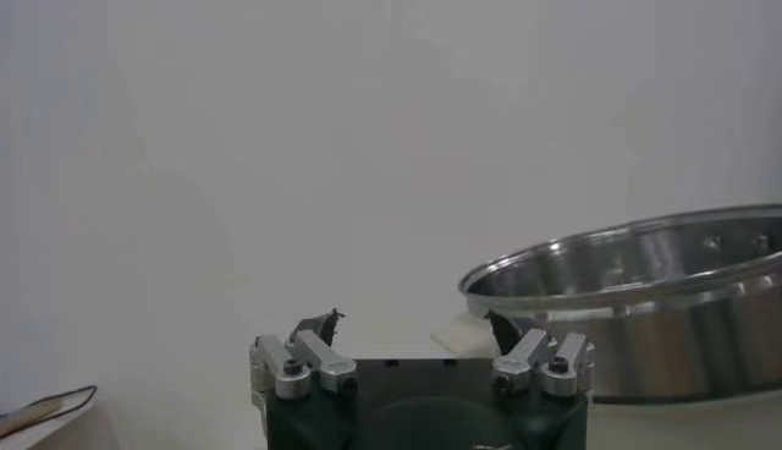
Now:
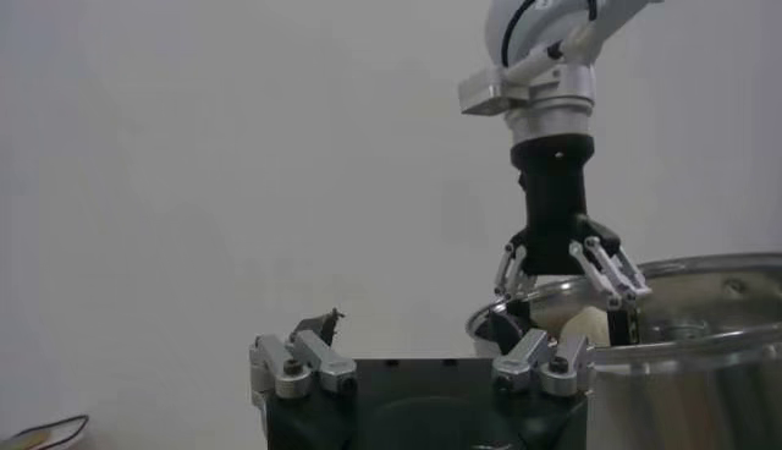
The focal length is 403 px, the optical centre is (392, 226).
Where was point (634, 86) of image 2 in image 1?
[623, 47]
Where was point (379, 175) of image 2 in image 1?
[370, 143]
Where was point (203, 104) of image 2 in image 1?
[190, 75]
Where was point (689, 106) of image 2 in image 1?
[677, 67]
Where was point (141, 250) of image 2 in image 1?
[136, 224]
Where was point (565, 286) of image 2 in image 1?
[554, 247]
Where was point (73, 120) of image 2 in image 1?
[58, 94]
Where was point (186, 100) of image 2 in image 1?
[172, 72]
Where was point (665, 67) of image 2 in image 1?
[654, 27]
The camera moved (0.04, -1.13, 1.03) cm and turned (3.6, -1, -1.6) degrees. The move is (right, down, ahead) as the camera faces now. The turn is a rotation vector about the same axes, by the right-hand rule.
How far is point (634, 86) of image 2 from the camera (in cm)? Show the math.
Same point in image 1: (623, 47)
Lens distortion: small
Corrected for the turn = (623, 47) rotated by (-3.6, 1, 1.6) degrees = (631, 81)
Disparity in y = 81 − 86 = -5 px, too small to triangulate
Depth ≈ 68.3 cm
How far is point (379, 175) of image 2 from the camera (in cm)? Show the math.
Same point in image 1: (370, 143)
Lens distortion: small
Corrected for the turn = (370, 143) rotated by (-3.6, 1, 1.6) degrees = (379, 169)
Disparity in y = 169 − 175 = -6 px, too small to triangulate
Depth ≈ 65.6 cm
